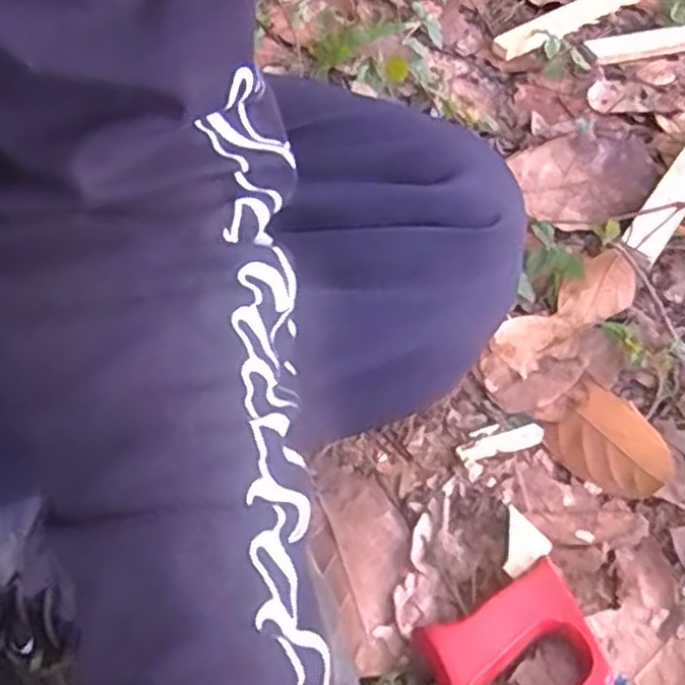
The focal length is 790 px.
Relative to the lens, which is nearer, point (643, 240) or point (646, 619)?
point (646, 619)

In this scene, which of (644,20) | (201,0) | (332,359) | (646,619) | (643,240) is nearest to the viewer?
(201,0)

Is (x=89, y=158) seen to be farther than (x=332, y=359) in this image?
No

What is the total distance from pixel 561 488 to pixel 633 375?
0.107 metres

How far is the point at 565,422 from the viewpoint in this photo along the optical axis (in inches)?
20.78

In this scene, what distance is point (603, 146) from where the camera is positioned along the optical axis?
67.7 cm

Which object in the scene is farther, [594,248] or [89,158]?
[594,248]

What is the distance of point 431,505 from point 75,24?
35.9 cm

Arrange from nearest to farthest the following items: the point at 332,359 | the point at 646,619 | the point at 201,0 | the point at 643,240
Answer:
the point at 201,0
the point at 332,359
the point at 646,619
the point at 643,240

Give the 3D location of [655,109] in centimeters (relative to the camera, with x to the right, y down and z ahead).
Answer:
(31.3, -23.2, 74.1)

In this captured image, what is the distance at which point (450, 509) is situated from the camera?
496 mm

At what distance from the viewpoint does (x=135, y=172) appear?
0.798 ft

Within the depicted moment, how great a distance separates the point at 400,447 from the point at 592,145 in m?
0.345

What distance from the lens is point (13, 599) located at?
0.395 metres

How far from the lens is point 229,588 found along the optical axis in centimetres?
22.2

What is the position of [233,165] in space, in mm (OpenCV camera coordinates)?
(-36, -60, 265)

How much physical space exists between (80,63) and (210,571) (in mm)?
140

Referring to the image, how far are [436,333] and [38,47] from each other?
0.201m

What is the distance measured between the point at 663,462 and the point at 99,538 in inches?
14.78

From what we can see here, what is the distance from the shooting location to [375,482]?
1.648ft

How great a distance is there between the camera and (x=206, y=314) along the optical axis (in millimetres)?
243

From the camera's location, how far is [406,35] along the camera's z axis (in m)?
0.746

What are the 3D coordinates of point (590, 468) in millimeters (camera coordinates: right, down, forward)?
(159, 78, 510)
